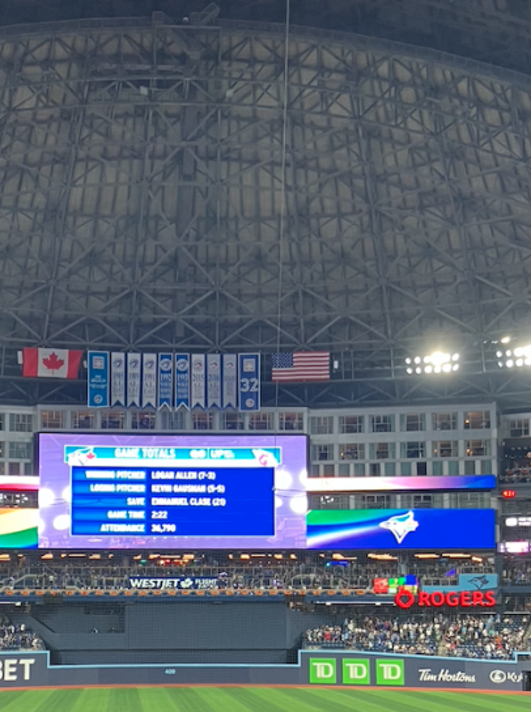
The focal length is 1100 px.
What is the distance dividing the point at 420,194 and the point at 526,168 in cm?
782

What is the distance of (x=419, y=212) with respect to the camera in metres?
82.2

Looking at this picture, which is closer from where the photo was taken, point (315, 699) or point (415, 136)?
point (315, 699)

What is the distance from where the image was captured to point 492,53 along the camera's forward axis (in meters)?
54.5

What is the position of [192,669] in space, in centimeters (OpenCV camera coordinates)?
(-508, 2211, 7597)

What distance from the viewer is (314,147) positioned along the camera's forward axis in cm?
8235

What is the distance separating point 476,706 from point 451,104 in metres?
37.2

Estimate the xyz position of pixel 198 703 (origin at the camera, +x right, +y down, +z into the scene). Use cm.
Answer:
(-393, 2047, 6325)

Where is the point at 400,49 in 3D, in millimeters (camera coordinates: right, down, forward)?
(6297, -14324, 55080)

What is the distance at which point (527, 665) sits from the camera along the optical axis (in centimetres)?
6685

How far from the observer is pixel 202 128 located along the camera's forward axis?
78.8m

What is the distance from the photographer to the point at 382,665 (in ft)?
239

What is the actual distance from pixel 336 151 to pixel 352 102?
5403 millimetres

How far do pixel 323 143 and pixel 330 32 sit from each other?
27.1 metres

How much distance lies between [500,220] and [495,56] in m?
29.0

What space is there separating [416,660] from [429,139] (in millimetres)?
35319

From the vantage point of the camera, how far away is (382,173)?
270 ft

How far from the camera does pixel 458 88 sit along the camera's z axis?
72307 mm

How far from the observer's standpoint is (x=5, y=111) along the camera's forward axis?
7233cm
